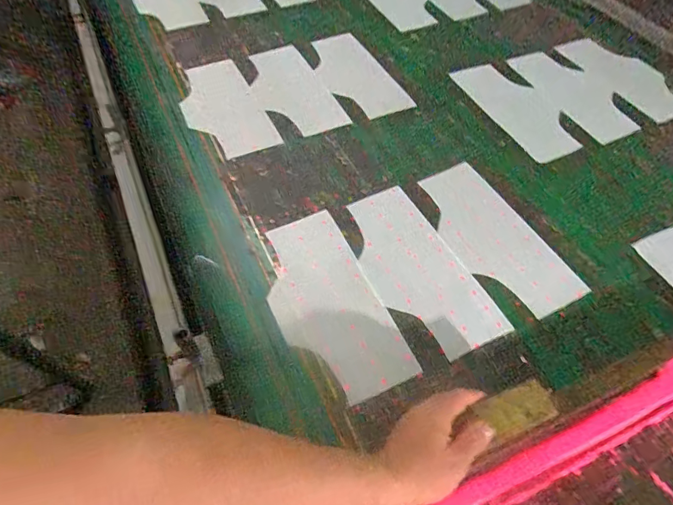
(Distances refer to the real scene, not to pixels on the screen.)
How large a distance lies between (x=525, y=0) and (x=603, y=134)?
69.9 cm

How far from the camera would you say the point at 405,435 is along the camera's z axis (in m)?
0.432

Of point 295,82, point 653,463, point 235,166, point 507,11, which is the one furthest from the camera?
point 507,11

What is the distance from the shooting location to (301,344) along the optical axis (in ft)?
1.953

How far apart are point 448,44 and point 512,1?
282 millimetres

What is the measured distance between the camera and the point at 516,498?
0.486 metres

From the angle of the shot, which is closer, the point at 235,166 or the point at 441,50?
the point at 235,166

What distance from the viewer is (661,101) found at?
947 millimetres

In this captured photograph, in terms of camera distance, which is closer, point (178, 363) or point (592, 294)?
point (178, 363)

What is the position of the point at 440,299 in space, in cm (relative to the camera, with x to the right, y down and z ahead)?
(15.8, 7.0, 63.2)

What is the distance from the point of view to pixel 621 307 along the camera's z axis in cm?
62.7

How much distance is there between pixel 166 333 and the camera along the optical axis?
0.599 metres

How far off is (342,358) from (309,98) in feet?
2.916

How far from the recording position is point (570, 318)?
24.37 inches

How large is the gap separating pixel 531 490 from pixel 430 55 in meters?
1.162

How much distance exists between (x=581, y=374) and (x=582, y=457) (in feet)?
0.344

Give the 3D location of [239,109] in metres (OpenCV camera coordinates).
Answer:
(-0.276, -0.407, 1.190)

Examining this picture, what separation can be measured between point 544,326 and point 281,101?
932 millimetres

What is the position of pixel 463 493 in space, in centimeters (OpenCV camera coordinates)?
(14.7, 27.9, 48.6)

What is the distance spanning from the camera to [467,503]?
48.1cm

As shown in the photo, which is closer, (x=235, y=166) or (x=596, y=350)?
(x=596, y=350)

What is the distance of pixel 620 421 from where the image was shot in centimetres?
53.7

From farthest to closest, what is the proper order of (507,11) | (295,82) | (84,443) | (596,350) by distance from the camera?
(507,11), (295,82), (596,350), (84,443)
